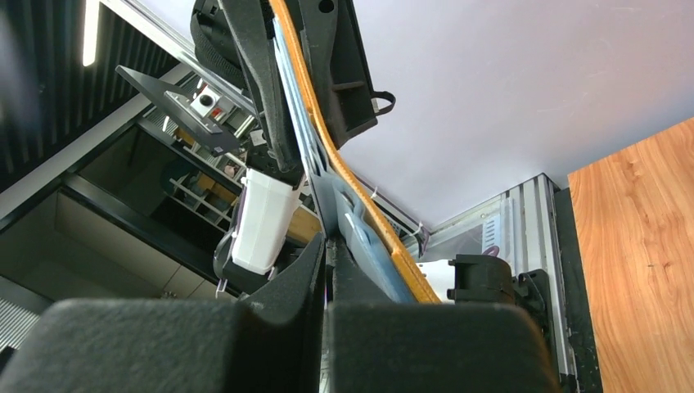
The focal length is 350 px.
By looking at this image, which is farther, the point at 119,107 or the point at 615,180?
the point at 119,107

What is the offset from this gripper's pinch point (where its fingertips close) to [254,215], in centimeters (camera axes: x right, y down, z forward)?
(-9.7, 0.5, 25.4)

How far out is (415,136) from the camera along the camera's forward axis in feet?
2.22

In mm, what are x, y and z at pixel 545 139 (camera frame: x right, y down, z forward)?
(347, -94, 601)

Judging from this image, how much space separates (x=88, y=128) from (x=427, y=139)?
4235mm

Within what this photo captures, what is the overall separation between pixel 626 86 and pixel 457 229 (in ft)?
1.24

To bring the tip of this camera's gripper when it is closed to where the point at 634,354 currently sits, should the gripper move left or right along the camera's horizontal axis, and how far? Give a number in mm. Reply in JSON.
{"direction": "right", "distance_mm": 313}

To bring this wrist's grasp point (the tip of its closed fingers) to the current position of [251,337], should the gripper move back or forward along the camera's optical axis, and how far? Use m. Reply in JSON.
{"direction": "back", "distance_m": 0.108}

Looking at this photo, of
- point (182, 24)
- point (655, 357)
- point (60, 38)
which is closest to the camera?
point (655, 357)

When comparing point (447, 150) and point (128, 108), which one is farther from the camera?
point (128, 108)

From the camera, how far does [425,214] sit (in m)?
0.82

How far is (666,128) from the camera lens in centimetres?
52.3

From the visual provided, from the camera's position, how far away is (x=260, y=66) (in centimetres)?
15.8

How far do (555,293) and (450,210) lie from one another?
325 millimetres

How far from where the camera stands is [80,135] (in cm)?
367.3

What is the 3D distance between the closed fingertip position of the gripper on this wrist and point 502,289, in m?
0.33

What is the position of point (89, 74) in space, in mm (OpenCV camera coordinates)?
(-2371, -1115, 3252)

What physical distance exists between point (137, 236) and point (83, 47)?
6.107ft

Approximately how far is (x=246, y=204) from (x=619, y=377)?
438mm

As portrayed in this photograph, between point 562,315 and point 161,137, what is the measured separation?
457.9 cm

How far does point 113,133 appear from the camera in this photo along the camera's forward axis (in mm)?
3848

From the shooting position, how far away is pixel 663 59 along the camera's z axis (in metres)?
0.47

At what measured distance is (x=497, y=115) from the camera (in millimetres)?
597

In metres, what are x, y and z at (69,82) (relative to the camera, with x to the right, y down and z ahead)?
(-2.415, -0.989, 3.074)

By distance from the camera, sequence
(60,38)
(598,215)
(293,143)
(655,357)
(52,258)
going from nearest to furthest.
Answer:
(293,143)
(655,357)
(598,215)
(60,38)
(52,258)

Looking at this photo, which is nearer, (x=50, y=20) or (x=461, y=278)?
(x=461, y=278)

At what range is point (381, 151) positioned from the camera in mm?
727
